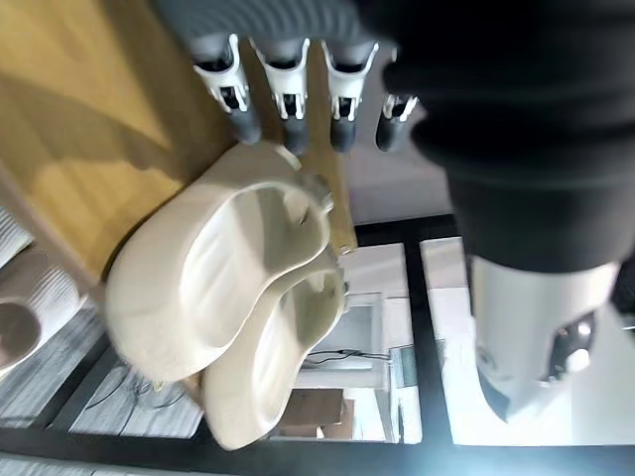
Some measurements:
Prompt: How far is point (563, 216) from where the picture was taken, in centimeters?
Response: ~6.0 centimeters

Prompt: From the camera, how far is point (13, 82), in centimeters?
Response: ~12.1 centimeters

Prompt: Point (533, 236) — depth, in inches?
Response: ~2.6 inches

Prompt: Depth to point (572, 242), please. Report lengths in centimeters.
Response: ~6.4 centimeters

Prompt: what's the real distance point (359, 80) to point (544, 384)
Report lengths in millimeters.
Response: ~123 millimeters

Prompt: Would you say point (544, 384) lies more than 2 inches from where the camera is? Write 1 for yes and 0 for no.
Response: 1

